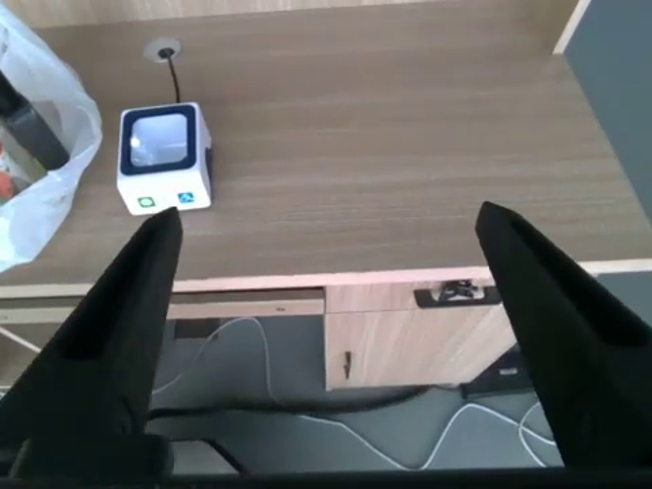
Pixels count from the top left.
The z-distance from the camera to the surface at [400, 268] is 41.6 cm.
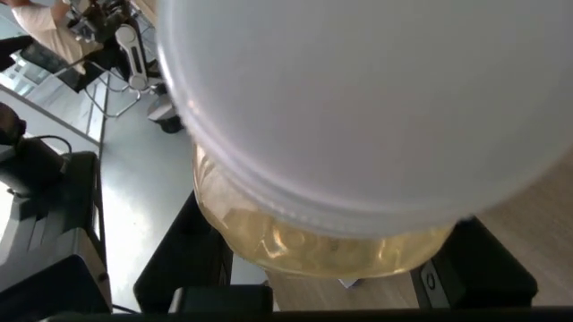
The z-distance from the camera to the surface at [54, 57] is 222.2 cm.
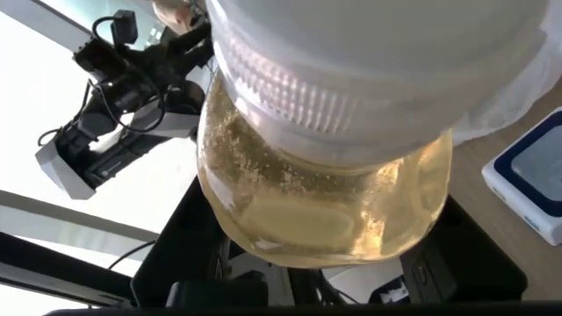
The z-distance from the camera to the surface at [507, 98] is 36.8 cm.
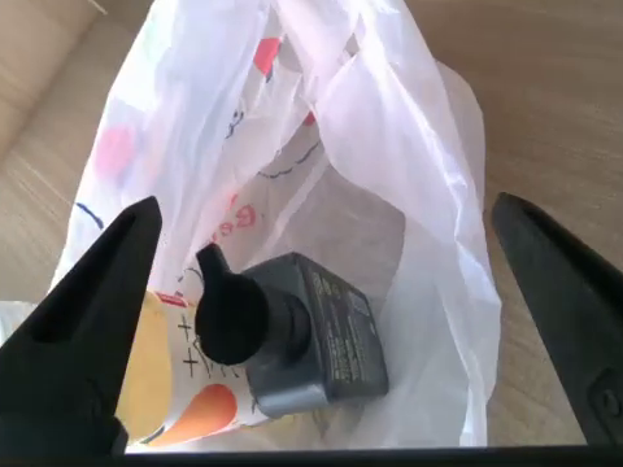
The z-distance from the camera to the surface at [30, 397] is 6.6 cm.
